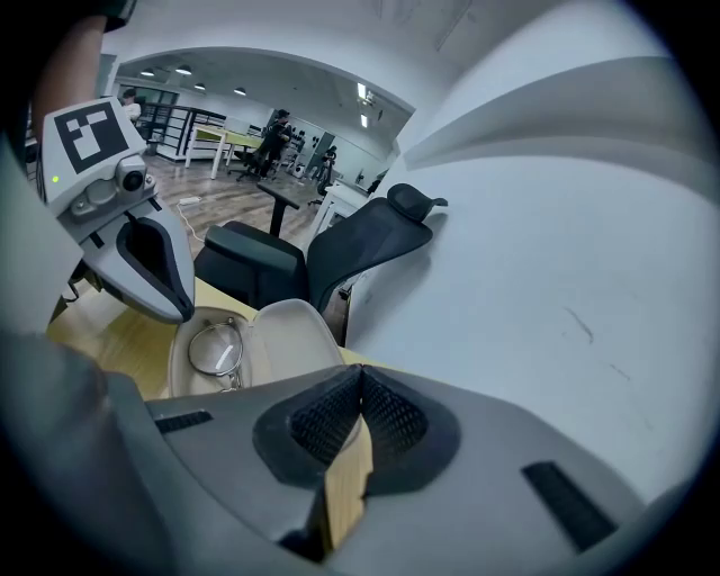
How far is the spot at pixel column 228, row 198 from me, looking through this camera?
Close to 65.3 inches.
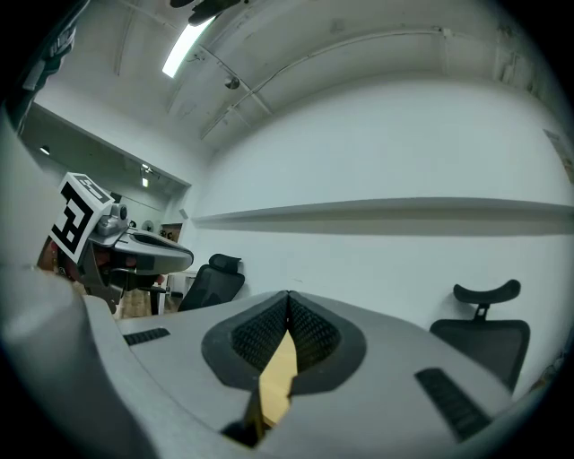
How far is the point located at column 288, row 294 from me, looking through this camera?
Close to 4.1 inches.
